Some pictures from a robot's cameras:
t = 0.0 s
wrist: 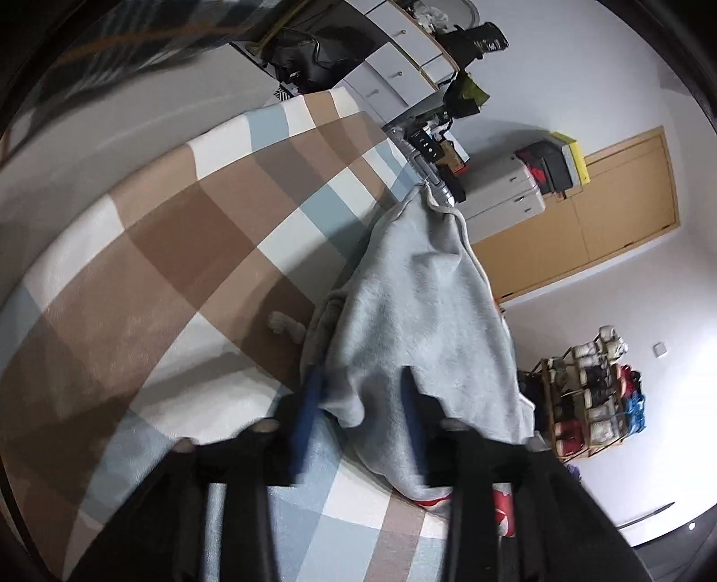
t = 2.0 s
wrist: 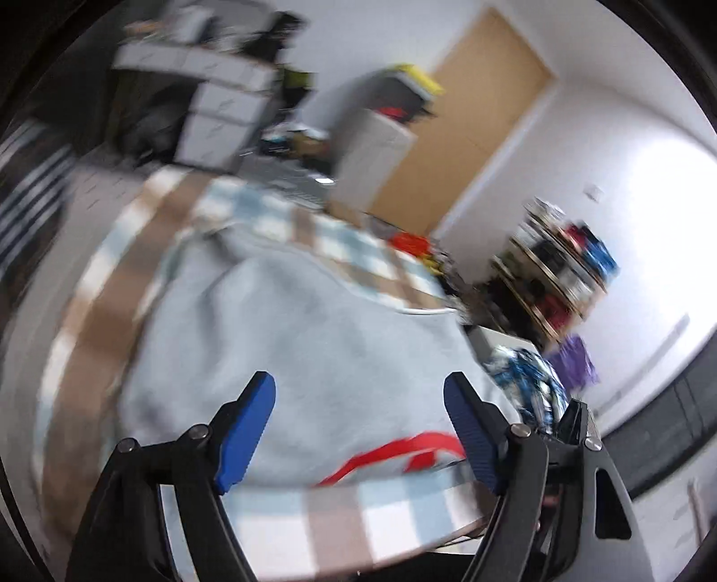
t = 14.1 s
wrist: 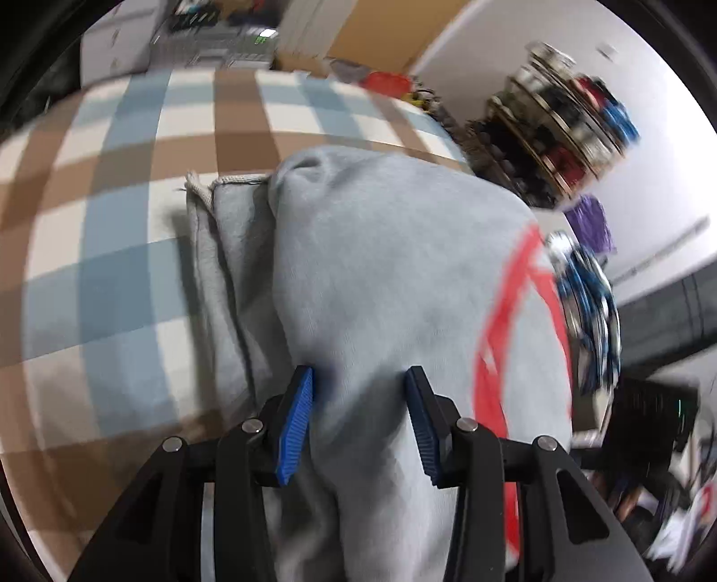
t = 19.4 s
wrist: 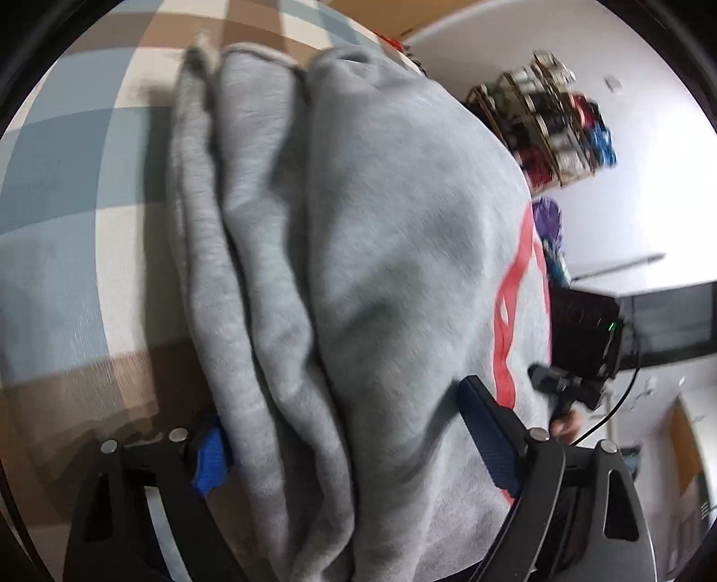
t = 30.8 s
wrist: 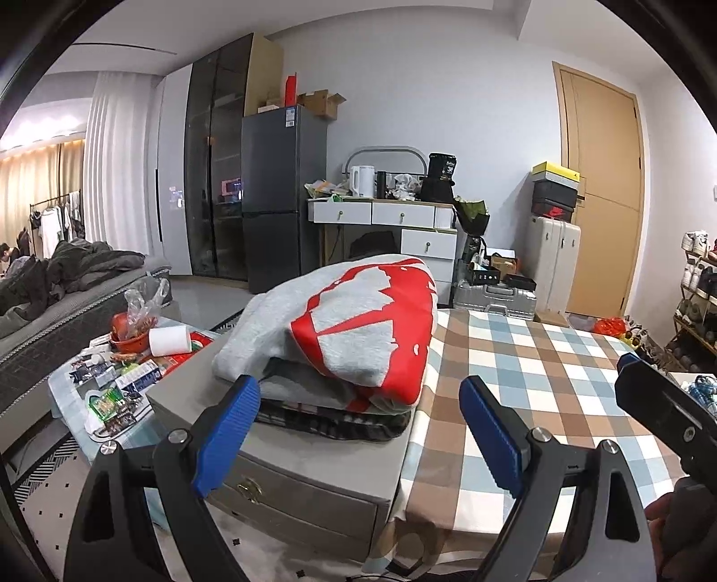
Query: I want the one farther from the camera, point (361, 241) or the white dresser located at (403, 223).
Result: Point (361, 241)
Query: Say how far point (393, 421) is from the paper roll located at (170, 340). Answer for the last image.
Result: About 24.3 inches
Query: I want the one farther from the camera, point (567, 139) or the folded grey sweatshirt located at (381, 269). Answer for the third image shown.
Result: Point (567, 139)
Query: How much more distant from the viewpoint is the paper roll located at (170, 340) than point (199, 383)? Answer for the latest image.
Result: About 9.0 inches
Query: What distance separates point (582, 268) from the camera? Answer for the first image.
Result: About 69.7 inches
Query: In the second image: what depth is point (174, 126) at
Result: About 40.7 inches
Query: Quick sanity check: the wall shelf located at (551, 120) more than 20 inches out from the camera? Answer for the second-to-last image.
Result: Yep
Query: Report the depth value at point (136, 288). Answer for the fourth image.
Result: About 3.0 inches
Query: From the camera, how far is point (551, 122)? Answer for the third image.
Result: About 30.9 inches
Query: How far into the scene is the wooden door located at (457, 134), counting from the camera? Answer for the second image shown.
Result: About 69.0 inches
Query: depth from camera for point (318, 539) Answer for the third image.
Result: About 4.1 inches
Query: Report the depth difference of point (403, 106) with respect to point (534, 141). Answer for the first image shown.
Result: About -7.3 inches
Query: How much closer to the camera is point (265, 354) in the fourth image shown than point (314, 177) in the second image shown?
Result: 44.0 inches
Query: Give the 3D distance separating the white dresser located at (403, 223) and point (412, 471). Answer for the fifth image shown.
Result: About 57.1 inches
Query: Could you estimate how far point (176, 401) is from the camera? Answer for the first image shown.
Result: About 4.1 inches
